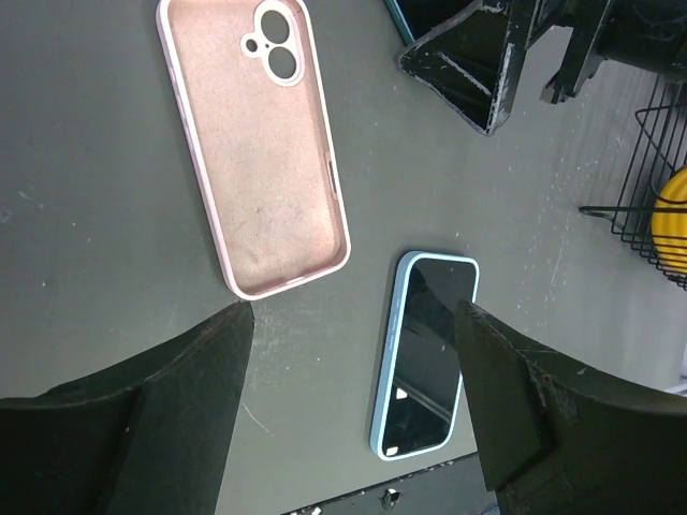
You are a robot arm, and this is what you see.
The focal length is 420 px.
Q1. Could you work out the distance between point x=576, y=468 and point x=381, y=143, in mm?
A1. 229 mm

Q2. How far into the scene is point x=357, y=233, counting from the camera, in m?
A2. 0.269 m

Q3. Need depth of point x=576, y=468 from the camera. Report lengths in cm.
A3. 6.7 cm

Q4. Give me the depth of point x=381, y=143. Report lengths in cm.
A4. 26.8 cm

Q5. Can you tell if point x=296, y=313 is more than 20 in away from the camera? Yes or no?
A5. no

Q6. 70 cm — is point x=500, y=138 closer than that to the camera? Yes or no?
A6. yes

